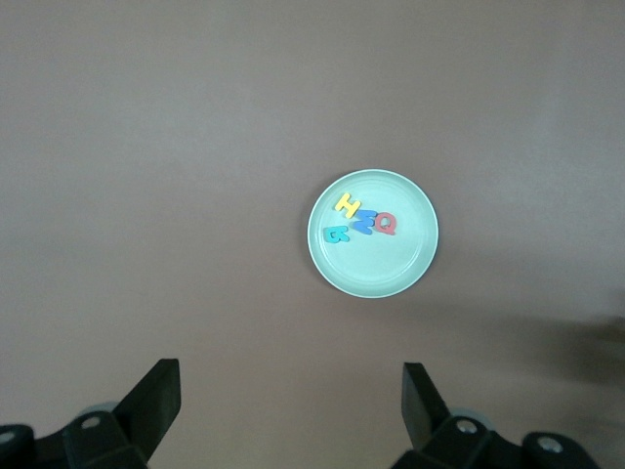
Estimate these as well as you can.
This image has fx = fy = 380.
Measured in 3D, the distance from point column 19, row 108 to point column 358, row 372 is 70.3 cm.
The segment joining point column 73, row 120 and point column 102, row 176 has a length of 9.8 cm.
Point column 463, row 372 is at a depth of 63.0 cm.
The distance of point column 463, row 372 from point column 37, row 98 is about 82.7 cm.
